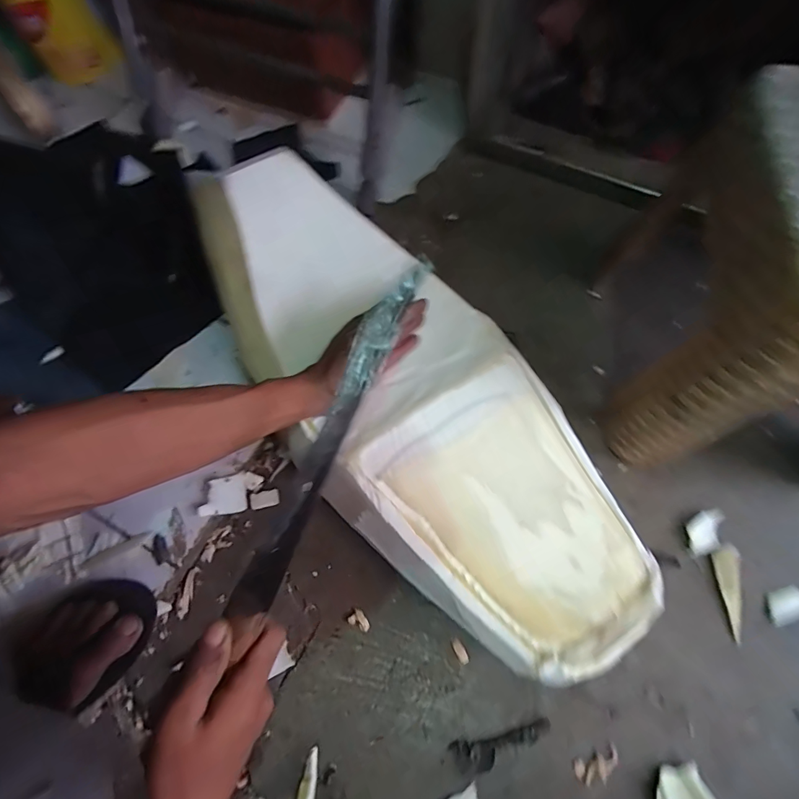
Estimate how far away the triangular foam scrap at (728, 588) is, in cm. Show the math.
Endpoints: (715, 549), (740, 643)
Physical size ≈ 11.0 cm
Apparent size = √((740 - 715)² + (643 - 549)²) = 97 px
Focal length ≈ 440 px
Distance from the camera = focal length · physical size / apparent size = 440 · 11.0 / 97 = 49.9 cm
